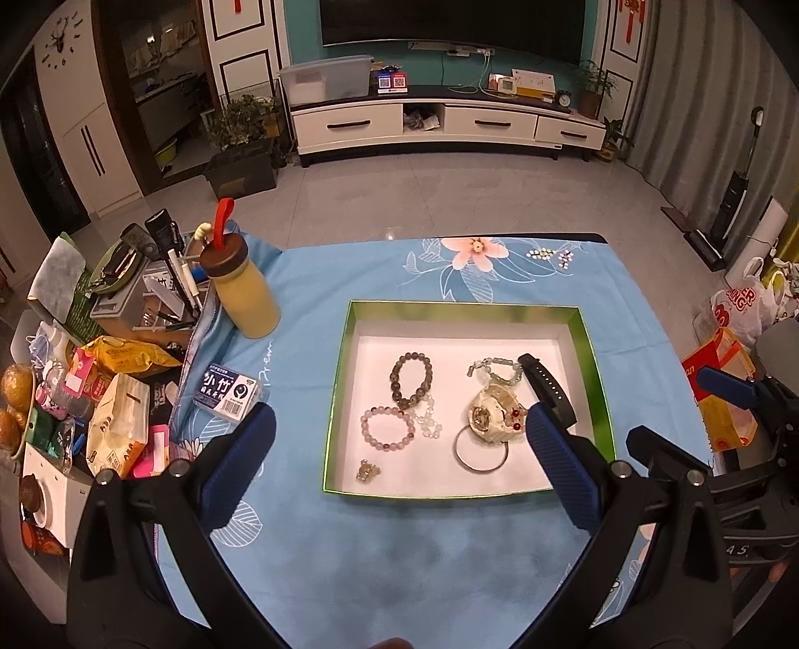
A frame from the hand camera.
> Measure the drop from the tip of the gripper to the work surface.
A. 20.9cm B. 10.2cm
A
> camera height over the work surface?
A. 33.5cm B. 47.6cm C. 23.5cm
A
